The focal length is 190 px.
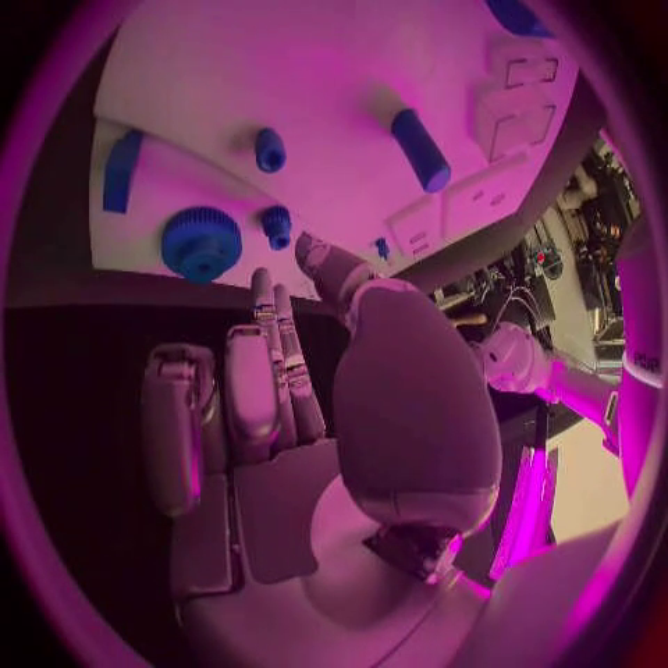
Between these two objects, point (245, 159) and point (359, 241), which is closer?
point (245, 159)

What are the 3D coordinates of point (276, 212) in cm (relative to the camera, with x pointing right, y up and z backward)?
(-3.6, 6.7, -11.6)

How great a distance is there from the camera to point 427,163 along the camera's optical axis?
2.61 inches

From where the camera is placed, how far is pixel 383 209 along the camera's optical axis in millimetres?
154

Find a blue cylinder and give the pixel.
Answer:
[422,148]

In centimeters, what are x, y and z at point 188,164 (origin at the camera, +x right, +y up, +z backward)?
(-7.0, 6.8, -6.4)

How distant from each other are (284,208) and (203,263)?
2.60 inches

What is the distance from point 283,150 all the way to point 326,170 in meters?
0.04

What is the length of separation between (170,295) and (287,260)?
13.5 centimetres

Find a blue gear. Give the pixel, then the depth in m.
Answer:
(201, 244), 0.100 m

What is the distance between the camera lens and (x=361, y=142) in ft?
0.28

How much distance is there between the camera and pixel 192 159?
0.205 ft

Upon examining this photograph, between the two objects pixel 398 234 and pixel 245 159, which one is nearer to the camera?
pixel 245 159

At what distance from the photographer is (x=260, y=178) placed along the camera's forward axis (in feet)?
0.29

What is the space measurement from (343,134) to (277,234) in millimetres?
65

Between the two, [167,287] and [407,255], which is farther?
[407,255]

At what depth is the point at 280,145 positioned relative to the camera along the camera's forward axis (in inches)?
2.45

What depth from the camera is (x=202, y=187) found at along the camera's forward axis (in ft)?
0.26

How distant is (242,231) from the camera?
0.13 m

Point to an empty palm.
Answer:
(277, 511)
